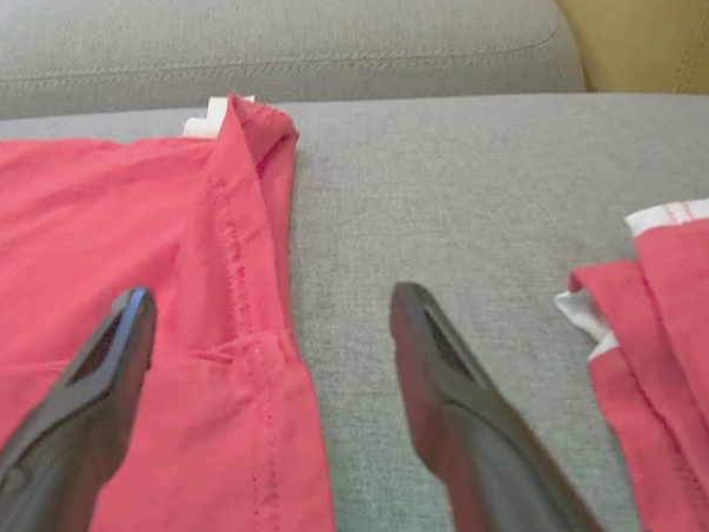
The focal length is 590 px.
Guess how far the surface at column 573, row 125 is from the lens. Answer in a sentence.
The surface at column 573, row 125 sits 29.2 centimetres from the camera.
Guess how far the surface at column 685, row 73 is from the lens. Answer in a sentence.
The surface at column 685, row 73 sits 42.3 centimetres from the camera.
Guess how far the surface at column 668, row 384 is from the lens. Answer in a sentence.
The surface at column 668, row 384 sits 15.7 centimetres from the camera.
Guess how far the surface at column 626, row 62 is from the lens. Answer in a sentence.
The surface at column 626, row 62 sits 45.9 centimetres from the camera.
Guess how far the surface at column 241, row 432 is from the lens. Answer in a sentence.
The surface at column 241, row 432 sits 13.3 centimetres from the camera.
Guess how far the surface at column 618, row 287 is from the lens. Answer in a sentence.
The surface at column 618, row 287 sits 17.4 centimetres from the camera.
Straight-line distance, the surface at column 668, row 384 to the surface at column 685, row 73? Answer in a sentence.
Measured in 3D, the distance from the surface at column 668, row 384 to the surface at column 685, row 73 is 34.1 centimetres.
